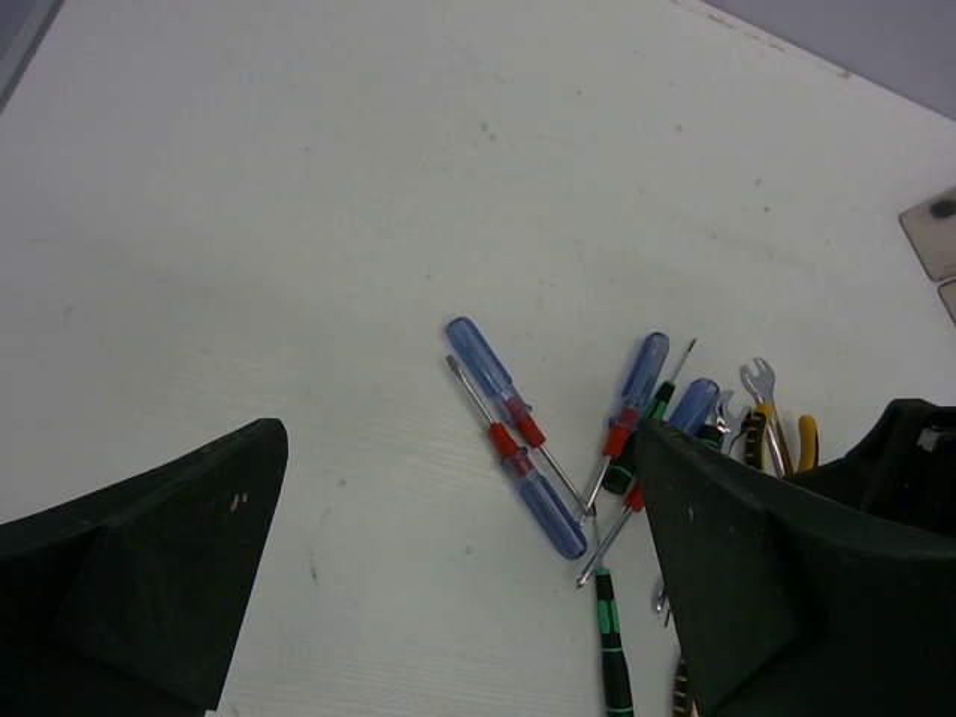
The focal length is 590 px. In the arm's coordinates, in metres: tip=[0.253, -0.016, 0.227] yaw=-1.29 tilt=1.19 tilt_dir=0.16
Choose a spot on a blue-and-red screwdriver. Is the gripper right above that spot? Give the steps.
Blue-and-red screwdriver: pixel (535, 492)
Going straight down, the gripper lands at: (364, 495)
Gap right in the image ≈ 0.109 m
Gap up in the image ≈ 0.002 m
Image right, in the arm's axes = (cos(yaw), sin(yaw)) = (cos(-1.29), sin(-1.29)) = (0.277, -0.961)
Image up, in the arm's axes = (-sin(yaw), cos(yaw)) = (0.961, 0.277)
Move = gap right × image right + gap up × image up = 0.109 × (0.277, -0.961) + 0.002 × (0.961, 0.277) = (0.032, -0.104) m
New position = tip + move = (0.253, -0.016) + (0.032, -0.104) = (0.285, -0.120) m
Length of the move = √(0.032² + (-0.104)²) = 0.109 m
Lined up (within 0.02 m)? 0.109 ≥ 0.02, so no
